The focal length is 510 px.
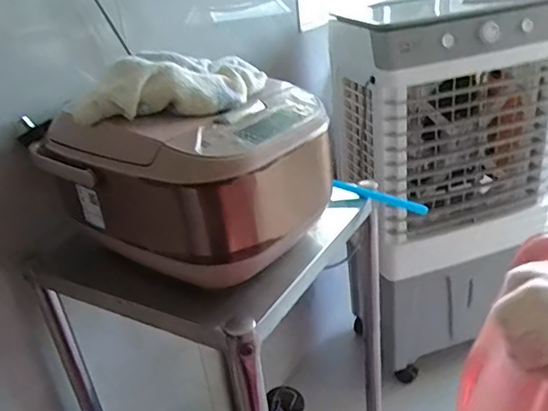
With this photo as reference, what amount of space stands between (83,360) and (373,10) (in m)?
1.48

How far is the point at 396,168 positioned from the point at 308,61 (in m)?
0.42

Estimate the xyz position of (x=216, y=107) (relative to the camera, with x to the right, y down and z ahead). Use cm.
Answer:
(-6.6, -11.3, 59.0)

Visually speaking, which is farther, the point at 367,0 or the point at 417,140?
the point at 367,0

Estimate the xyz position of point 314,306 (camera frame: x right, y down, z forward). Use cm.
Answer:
(14.0, 34.8, 176.7)

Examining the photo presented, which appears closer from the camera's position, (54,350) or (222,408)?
(54,350)

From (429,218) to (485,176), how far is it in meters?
0.18

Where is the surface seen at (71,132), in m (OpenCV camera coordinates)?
(-0.243, -0.088, 0.621)

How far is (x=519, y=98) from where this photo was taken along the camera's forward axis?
1223 millimetres

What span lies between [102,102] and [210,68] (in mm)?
157

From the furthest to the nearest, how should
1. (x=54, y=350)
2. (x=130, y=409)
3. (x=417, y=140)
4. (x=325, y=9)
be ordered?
1. (x=325, y=9)
2. (x=417, y=140)
3. (x=130, y=409)
4. (x=54, y=350)

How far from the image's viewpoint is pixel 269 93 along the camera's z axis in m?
0.67

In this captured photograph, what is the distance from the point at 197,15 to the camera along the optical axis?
68.06 inches

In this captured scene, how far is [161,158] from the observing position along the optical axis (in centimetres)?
53.7

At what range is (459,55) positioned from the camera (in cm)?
110.1

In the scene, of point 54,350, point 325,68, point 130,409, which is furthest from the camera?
point 325,68

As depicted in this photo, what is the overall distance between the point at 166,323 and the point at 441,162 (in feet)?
2.87

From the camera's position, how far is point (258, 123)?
584mm

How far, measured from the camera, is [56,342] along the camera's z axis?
0.91 metres

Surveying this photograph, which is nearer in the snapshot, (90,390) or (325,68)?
(90,390)

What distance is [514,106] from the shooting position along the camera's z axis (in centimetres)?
122.9

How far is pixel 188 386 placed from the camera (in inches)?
45.16

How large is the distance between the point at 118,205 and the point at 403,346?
1138mm
